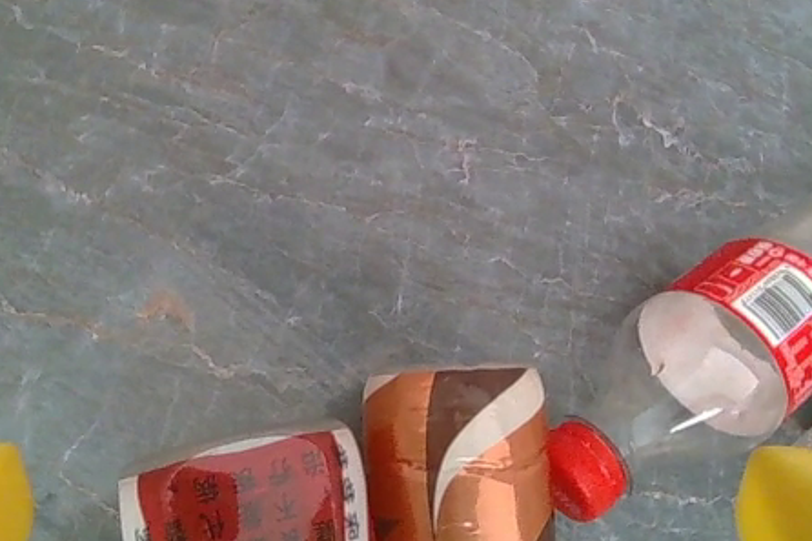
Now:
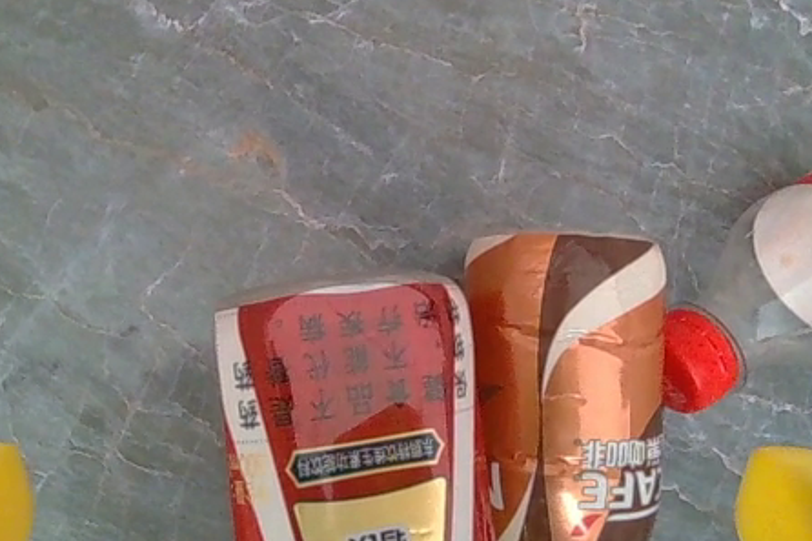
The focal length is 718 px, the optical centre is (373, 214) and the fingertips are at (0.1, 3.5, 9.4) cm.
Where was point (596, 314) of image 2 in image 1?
[476, 442]
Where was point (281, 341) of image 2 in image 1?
[177, 505]
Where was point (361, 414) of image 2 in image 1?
out of view
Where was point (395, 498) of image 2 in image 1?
out of view
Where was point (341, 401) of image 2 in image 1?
out of view
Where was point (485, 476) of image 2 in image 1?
out of view
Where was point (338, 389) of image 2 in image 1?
out of view
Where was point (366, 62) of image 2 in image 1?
[266, 215]
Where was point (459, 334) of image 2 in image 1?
[348, 477]
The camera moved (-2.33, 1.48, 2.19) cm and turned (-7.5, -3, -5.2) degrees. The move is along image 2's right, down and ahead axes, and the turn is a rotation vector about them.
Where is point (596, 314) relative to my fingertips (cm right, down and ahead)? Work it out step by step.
In image 1: (476, 442)
Lens distortion: small
With the camera's turn undone = (476, 442) rotated by (7.5, 3, 5.2) degrees = (494, 353)
Shift in x = 494 - 596 = -102 px
Pixels from centre = 494 - 373 = 121 px
Depth = (focal length × move right - pixels from centre × move ahead) / shift = (718 × (-2.33) - 121 × 2.19) / (-102) = (-1672.94 - 264.99) / (-102) = -1937.93 / (-102) = 19.0 cm
Right of the camera = (x - centre x) × depth / focal length = (596 - 373) × 19.0 / 718 = 5.9 cm
Down from the camera = (y - centre y) × depth / focal length = (314 - 214) × 19.0 / 718 = 2.6 cm
Offset = (right, down, depth) - fingertips = (5.9, 2.6, 19.0) - (0.1, 3.5, 9.4) = (5.8, -0.9, 9.6) cm
Between the fingers? no
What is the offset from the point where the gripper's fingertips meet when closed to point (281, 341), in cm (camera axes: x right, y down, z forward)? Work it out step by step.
In image 1: (177, 505)
Lens distortion: small
With the camera's turn undone = (177, 505) rotated by (7.5, 3, 5.2) degrees = (204, 382)
Shift in x = 204 - 281 = -77 px
Pixels from centre = 204 - 373 = -169 px
Depth = (focal length × move right - pixels from centre × move ahead) / shift = (718 × (-2.33) - (-169) × 2.19) / (-77) = (-1672.94 - (-370.11)) / (-77) = -1302.83 / (-77) = 16.9 cm
Right of the camera = (x - centre x) × depth / focal length = (281 - 373) × 16.9 / 718 = -2.2 cm
Down from the camera = (y - centre y) × depth / focal length = (341 - 214) × 16.9 / 718 = 3.0 cm
Offset = (right, down, depth) - fingertips = (-2.2, 3.0, 16.9) - (0.1, 3.5, 9.4) = (-2.3, -0.5, 7.5) cm
Between the fingers? no
